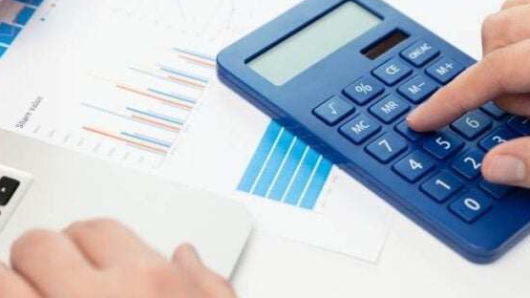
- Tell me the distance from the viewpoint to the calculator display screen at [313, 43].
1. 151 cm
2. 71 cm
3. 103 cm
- 2
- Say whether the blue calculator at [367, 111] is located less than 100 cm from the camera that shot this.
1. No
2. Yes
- 2
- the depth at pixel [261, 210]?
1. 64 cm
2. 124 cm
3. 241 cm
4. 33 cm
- 1
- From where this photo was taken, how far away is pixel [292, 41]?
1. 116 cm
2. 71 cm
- 2
